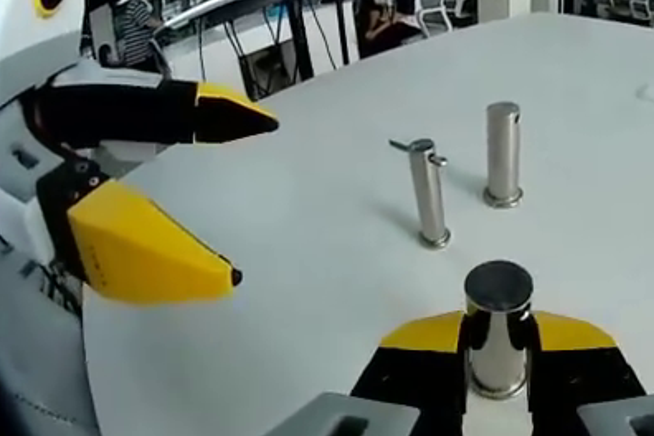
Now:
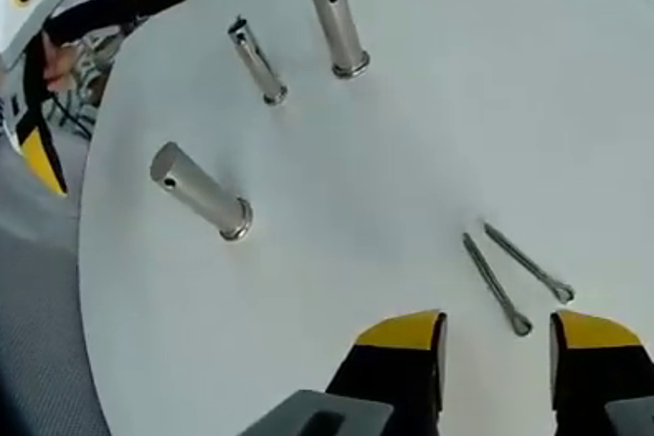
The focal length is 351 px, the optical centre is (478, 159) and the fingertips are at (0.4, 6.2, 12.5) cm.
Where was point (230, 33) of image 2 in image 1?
[413, 154]
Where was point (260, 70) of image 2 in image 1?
[433, 205]
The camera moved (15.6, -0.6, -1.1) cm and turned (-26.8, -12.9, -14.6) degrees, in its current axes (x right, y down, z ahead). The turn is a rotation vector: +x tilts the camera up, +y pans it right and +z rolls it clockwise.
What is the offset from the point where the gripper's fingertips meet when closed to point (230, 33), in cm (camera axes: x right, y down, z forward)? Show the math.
Same point in image 1: (413, 154)
Lens distortion: too large to triangulate
Depth by eye: about 15.2 cm
Right of the camera: about -14.0 cm
Down from the camera: about -7.1 cm
From the fingertips = (right, down, depth) - fingertips = (-14.0, -7.1, 15.2) - (0.4, 6.2, 12.5) = (-14.4, -13.3, 2.7) cm
Between the fingers? no
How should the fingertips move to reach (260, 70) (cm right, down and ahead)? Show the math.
Same point in image 1: (433, 205)
Lens distortion: too large to triangulate
Depth by eye: about 17.9 cm
Right of the camera: about -13.4 cm
Down from the camera: about -5.5 cm
From the fingertips = (right, down, depth) - fingertips = (-13.4, -5.5, 17.9) - (0.4, 6.2, 12.5) = (-13.8, -11.7, 5.4) cm
Between the fingers? no
